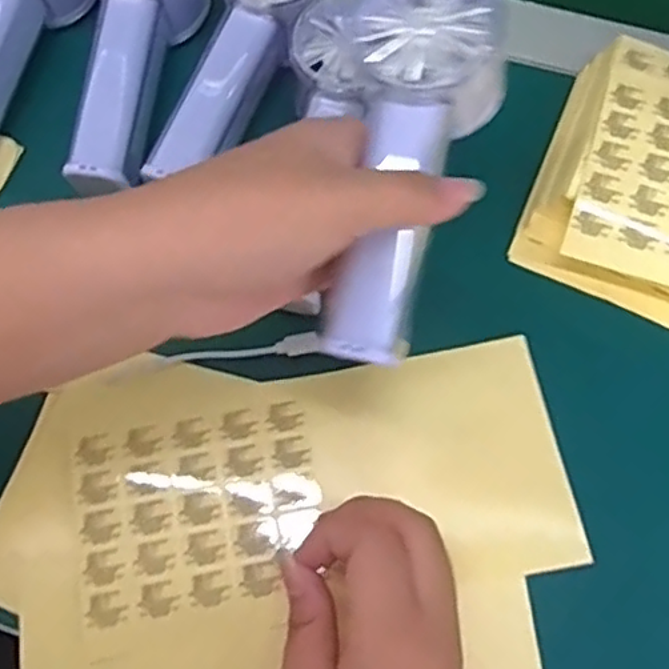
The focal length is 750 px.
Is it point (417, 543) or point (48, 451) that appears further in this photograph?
point (48, 451)

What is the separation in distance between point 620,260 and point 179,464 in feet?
0.745

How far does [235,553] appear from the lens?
1.086 feet

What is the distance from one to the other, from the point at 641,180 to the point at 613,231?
2.8cm

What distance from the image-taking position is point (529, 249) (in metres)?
0.379

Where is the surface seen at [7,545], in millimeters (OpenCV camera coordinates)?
(-144, 93, 331)

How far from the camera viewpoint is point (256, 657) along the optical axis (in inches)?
12.58

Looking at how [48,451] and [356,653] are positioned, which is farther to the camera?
[48,451]

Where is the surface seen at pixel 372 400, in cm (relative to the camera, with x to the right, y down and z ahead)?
(1.8, 3.1, 35.5)

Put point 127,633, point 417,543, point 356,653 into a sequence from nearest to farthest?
point 356,653
point 417,543
point 127,633

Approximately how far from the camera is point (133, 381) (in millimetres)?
354

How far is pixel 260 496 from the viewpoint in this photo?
1.112ft

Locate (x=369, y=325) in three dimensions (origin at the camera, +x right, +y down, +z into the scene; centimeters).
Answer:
(1.3, -0.3, 27.3)

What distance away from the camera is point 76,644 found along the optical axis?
319 millimetres

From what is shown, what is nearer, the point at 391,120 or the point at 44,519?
the point at 391,120

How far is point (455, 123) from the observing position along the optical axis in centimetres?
29.8

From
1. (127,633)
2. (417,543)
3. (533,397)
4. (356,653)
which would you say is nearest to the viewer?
(356,653)

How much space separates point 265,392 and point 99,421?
0.255 ft

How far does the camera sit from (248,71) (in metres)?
0.368

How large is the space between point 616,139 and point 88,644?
331 mm

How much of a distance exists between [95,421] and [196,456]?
0.163ft

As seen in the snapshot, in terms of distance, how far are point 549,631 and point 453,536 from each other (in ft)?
0.579

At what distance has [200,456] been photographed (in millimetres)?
342
